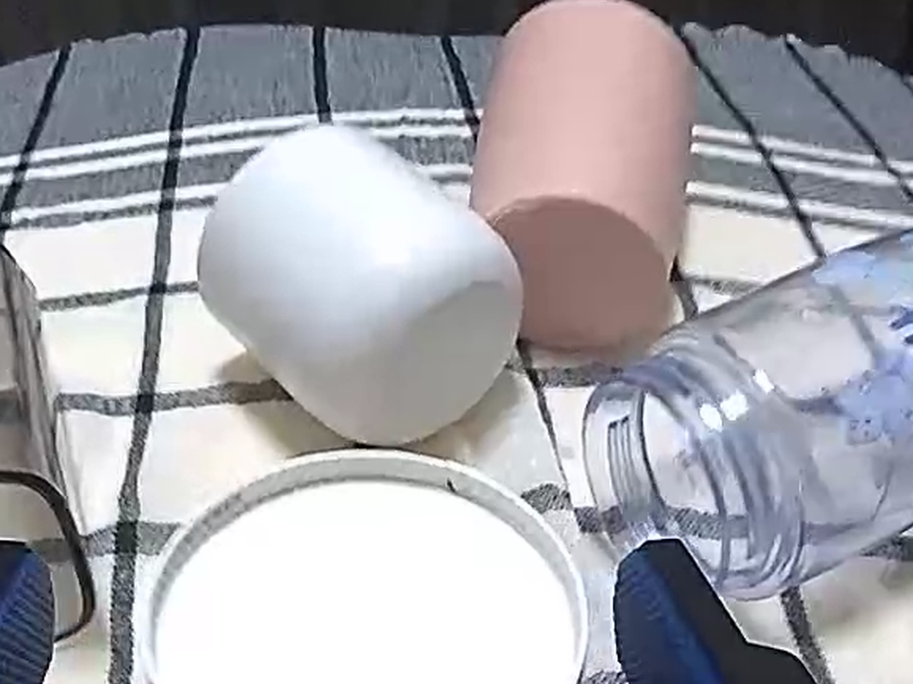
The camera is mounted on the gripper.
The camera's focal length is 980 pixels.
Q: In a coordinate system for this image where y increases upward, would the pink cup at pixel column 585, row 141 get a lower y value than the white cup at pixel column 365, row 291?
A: no
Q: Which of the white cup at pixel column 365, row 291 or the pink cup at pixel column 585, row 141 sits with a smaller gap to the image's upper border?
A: the pink cup
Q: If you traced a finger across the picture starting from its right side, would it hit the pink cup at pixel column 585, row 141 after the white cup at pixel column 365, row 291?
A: no
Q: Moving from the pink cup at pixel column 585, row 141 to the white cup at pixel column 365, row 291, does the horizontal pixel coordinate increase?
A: no
